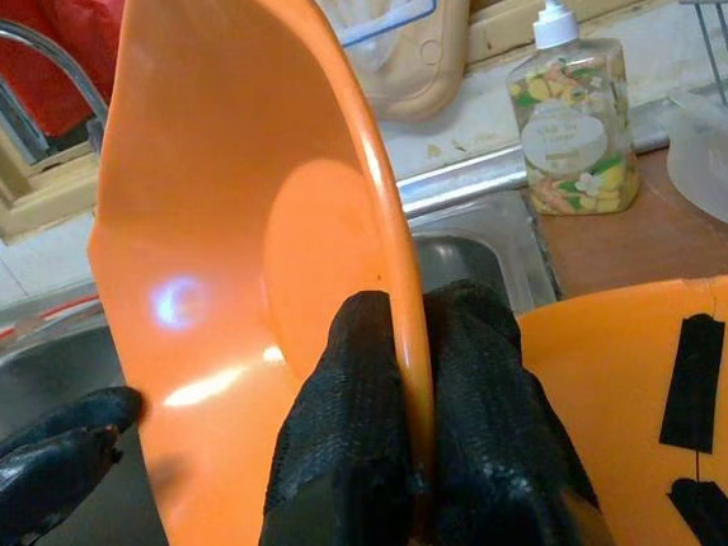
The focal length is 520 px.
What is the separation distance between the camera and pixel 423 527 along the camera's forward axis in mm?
63

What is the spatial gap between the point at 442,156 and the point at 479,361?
0.483m

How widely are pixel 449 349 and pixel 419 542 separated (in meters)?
0.024

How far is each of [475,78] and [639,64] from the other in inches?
5.62

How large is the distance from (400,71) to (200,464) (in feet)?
1.288

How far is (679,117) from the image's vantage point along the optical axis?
0.416 metres

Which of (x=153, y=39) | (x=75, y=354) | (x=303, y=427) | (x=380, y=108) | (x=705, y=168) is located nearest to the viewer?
(x=303, y=427)

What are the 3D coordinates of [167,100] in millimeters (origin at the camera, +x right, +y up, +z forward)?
(-69, 60, 176)

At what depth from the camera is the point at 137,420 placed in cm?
22.3

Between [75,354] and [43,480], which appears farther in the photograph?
[75,354]

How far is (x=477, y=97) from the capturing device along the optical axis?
491 mm

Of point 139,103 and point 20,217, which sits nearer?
point 139,103

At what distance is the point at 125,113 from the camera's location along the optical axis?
0.186m

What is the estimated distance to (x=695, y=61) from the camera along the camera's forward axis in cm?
43.4

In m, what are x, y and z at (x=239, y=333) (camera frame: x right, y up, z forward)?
(-0.053, -0.026, 0.219)

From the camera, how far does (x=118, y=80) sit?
0.176m

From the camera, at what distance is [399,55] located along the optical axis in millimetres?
467

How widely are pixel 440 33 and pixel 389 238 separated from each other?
445 millimetres

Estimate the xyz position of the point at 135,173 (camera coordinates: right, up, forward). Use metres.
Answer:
(-0.093, 0.040, 0.206)

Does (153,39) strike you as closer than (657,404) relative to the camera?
Yes

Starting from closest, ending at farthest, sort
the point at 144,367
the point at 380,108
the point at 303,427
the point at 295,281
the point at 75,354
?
the point at 303,427 < the point at 295,281 < the point at 144,367 < the point at 380,108 < the point at 75,354

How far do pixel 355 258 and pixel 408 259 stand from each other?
0.079m

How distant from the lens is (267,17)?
8.6cm
